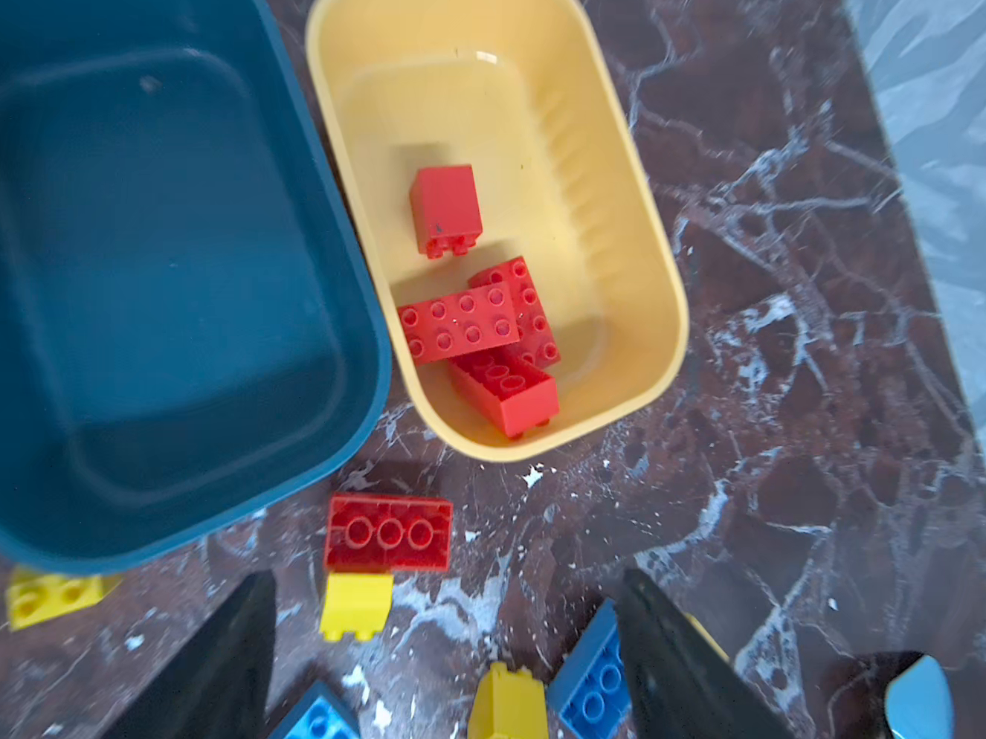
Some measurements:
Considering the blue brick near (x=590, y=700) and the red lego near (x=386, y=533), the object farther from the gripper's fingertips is the blue brick.
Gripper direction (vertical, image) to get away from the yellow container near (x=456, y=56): down.
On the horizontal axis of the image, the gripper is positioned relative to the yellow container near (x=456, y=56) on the left.
